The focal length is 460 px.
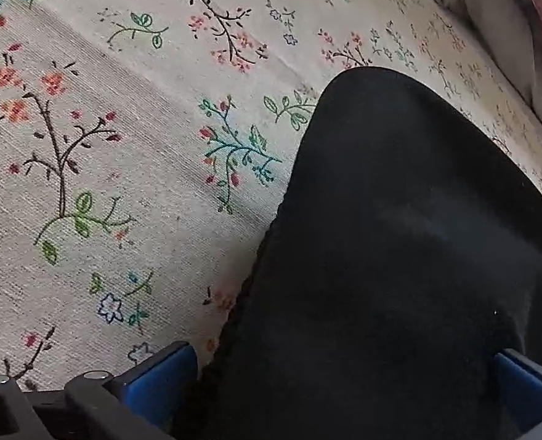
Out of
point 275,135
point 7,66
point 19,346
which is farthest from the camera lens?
point 275,135

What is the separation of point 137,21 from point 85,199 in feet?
0.296

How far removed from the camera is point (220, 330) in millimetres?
155

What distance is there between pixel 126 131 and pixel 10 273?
68mm

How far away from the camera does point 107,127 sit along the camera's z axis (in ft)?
0.512

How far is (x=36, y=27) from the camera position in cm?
14.9

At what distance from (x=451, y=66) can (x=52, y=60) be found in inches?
15.36

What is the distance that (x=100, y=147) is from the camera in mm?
151

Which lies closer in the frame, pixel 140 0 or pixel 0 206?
pixel 0 206

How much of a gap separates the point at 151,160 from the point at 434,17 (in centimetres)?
41.2

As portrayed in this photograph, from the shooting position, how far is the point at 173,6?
0.201 m

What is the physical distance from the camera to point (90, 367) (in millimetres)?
121

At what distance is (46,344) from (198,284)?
0.190 feet

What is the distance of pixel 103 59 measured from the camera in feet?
0.540

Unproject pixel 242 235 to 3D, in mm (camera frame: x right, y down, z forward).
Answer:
(-11, 6, 177)

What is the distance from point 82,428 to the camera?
8.2cm

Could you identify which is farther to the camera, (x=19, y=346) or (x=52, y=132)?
(x=52, y=132)

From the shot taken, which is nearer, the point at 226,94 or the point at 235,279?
the point at 235,279

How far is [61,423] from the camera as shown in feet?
0.274

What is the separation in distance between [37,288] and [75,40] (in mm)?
97

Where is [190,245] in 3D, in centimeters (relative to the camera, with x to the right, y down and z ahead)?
(-2.8, 0.9, 16.0)

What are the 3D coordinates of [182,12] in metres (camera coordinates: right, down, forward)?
(-0.046, -0.100, 0.203)

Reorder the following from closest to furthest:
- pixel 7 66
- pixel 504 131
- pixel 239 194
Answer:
pixel 7 66, pixel 239 194, pixel 504 131
